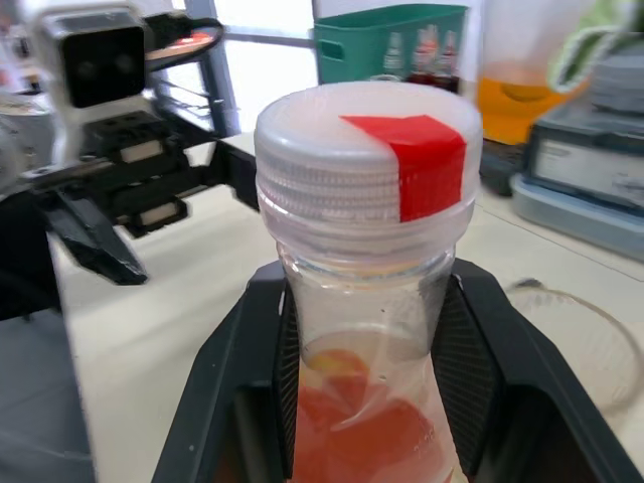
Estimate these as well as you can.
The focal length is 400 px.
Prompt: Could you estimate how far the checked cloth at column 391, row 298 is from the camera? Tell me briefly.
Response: I don't see a checked cloth.

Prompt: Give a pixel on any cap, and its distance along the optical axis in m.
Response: column 365, row 149, 0.057 meters

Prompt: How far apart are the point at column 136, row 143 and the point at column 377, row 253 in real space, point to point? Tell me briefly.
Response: About 0.170 meters, straight-line.

